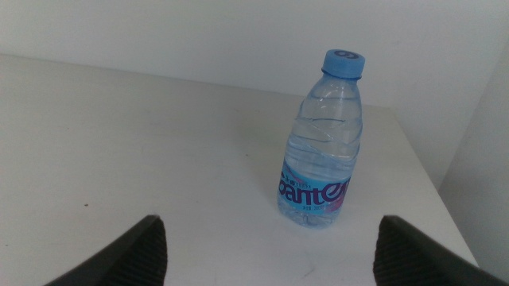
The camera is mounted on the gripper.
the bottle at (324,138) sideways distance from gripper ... Right: 0.05 m
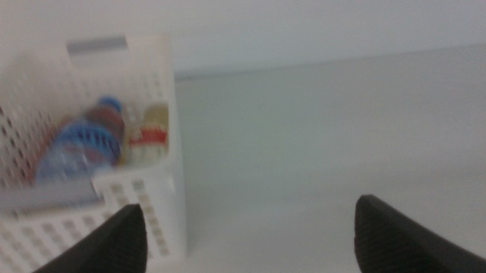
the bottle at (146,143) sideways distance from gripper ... Left: 0.12 m
